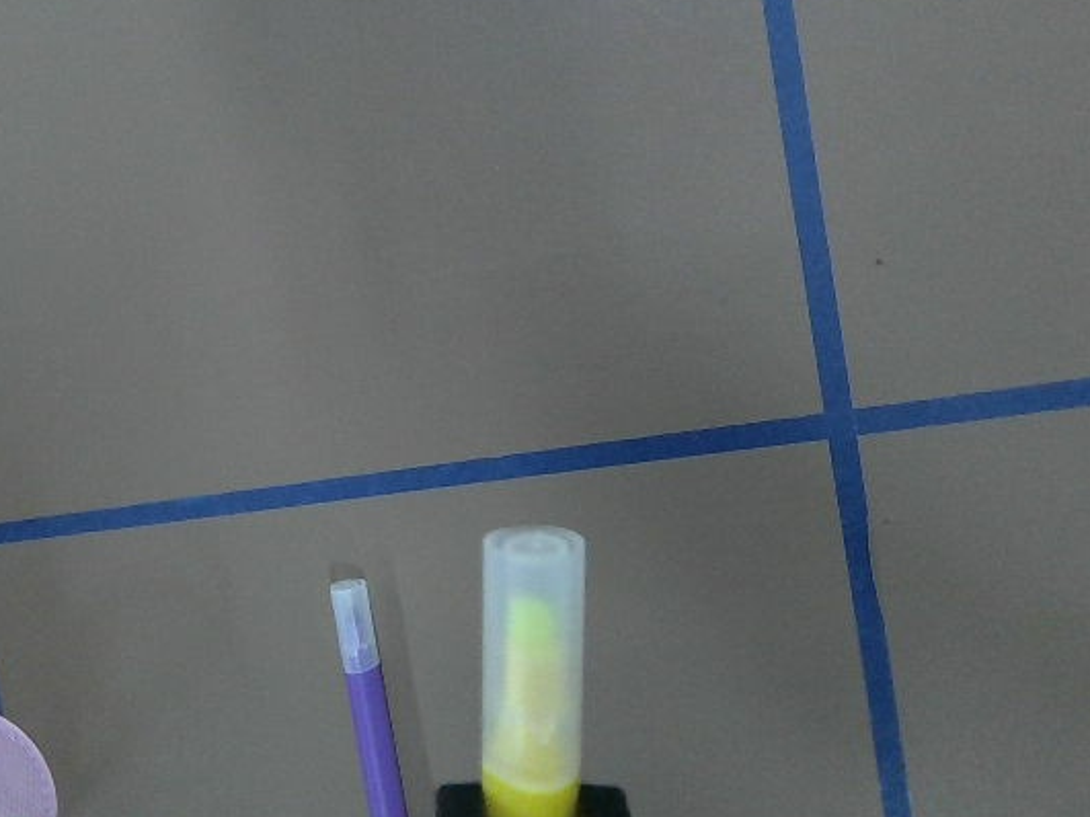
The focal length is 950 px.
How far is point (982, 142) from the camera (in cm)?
32.9
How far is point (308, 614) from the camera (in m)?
0.408
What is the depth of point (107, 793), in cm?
44.2
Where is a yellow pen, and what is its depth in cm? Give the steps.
Pixel: (534, 565)
Endpoints: (483, 675), (581, 675)
Span in pixels = 581 - 483 = 98 px
Actual span: about 1.6 cm
Depth = focal length * actual span / span in pixels = 950 * 1.6 / 98 = 15.5 cm
